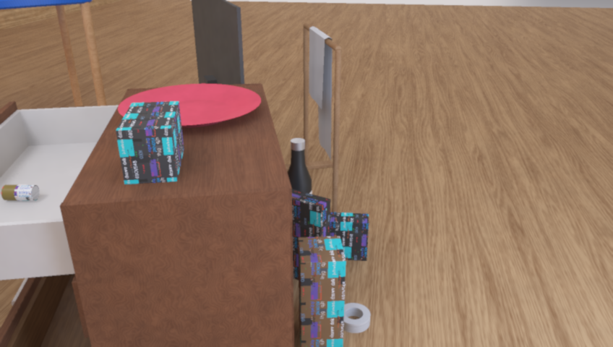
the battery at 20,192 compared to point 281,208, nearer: point 281,208
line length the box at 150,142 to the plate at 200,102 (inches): 13.7
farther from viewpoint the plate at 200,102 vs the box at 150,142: plate
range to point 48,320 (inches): 35.6
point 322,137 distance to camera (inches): 53.5
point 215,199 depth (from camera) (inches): 25.8
